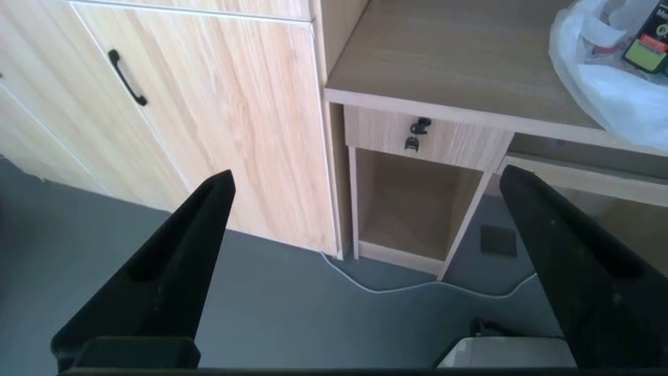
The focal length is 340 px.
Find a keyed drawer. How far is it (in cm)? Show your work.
Pixel: (462, 145)
Opposite edges: (346, 126), (505, 152)
Span in pixels = √((505 − 346)² + (152 − 126)²) = 161 px
Real span ≈ 27.9 cm
Distance from the camera = focal length × real span ÷ span in pixels = 340 × 27.9 ÷ 161 = 58.9 cm
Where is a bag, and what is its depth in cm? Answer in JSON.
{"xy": [620, 94], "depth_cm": 44.6}
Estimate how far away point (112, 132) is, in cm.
85.1
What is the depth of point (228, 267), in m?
1.151
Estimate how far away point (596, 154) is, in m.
0.566
